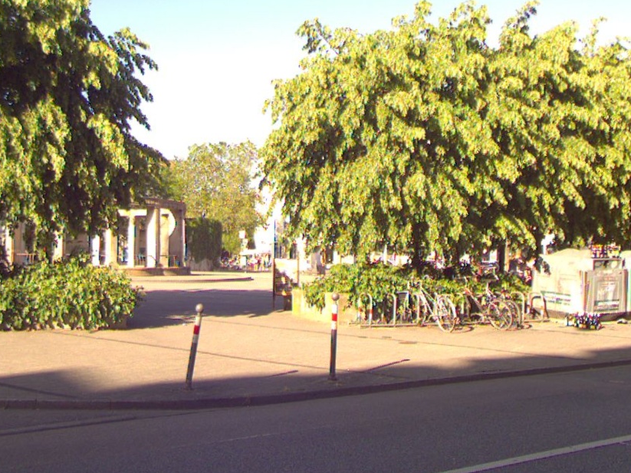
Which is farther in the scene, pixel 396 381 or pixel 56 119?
pixel 56 119

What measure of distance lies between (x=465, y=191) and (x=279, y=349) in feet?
25.6

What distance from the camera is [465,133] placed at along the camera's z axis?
52.6 feet

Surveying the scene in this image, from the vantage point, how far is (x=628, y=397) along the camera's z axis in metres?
8.47

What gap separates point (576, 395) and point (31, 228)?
969cm

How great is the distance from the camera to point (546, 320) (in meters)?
17.1

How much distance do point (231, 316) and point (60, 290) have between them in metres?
3.72

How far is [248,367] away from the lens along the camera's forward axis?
10.0 m

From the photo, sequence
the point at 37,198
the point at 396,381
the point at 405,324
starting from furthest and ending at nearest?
the point at 405,324
the point at 37,198
the point at 396,381

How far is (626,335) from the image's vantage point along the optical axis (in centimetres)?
1510

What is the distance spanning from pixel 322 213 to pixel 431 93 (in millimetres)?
3345

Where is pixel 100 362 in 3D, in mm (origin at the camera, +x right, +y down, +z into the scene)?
(-2842, 1603, 9679)

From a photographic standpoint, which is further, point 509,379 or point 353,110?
point 353,110

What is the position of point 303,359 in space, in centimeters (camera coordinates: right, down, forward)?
(-19, 170, 1085)

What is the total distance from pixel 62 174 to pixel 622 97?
13.4 metres

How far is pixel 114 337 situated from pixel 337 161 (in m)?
6.78

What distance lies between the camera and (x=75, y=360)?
968cm

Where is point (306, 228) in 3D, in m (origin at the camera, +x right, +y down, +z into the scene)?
(-0.24, -0.19, 17.55)

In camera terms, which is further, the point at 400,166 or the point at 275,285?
the point at 275,285

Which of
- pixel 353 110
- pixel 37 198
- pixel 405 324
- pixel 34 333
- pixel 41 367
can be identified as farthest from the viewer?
pixel 353 110

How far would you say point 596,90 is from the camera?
1886 cm

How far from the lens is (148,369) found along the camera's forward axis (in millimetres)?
9389

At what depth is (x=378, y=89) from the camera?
1647 cm
